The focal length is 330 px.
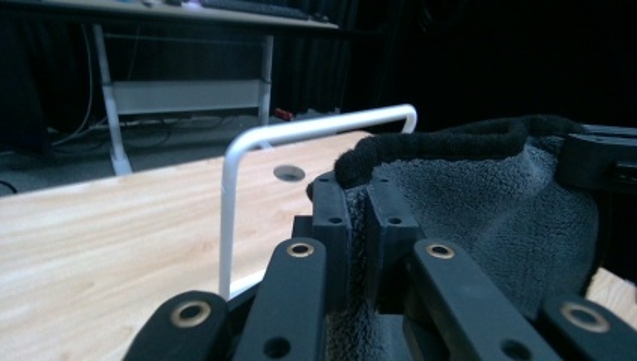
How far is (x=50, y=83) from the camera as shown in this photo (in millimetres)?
1530

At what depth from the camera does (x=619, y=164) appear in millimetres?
134

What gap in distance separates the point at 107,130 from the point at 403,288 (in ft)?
6.703

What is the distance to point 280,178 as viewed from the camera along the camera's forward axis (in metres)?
0.494

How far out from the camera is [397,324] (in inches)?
3.60

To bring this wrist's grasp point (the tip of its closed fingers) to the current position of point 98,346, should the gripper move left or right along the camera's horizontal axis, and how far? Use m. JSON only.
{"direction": "left", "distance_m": 0.180}

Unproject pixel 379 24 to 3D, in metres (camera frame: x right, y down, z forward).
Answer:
(0.259, -0.669, 1.392)

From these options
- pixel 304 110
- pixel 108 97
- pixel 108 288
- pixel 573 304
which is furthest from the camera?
pixel 304 110

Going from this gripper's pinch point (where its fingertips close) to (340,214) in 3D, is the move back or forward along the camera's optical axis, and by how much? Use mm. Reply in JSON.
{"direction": "back", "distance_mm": 30}

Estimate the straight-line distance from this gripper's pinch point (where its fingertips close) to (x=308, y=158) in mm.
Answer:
449

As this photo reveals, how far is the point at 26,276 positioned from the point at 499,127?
39.0 centimetres

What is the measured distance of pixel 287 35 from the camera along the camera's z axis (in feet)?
3.681

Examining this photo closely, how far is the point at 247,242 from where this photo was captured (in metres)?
0.368

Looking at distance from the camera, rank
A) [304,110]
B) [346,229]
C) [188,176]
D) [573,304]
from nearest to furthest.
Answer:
[573,304]
[346,229]
[188,176]
[304,110]

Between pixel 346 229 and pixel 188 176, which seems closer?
pixel 346 229

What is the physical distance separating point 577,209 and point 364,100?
147.9 centimetres

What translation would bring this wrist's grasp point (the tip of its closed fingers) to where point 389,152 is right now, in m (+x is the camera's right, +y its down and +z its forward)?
(0.017, -0.018, 0.008)

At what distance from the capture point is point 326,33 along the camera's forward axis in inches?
47.47

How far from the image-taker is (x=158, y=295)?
29.5 cm

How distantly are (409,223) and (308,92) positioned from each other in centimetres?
244.1

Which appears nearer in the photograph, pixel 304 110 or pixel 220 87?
pixel 220 87

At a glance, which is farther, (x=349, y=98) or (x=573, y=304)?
(x=349, y=98)

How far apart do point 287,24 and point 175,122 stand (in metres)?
1.175

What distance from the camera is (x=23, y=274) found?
0.291m

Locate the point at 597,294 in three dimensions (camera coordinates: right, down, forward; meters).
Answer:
(0.331, 0.134, 0.385)

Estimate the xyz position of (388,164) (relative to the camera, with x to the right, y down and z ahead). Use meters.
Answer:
(0.026, -0.006, 0.123)

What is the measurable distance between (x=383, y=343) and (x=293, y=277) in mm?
44
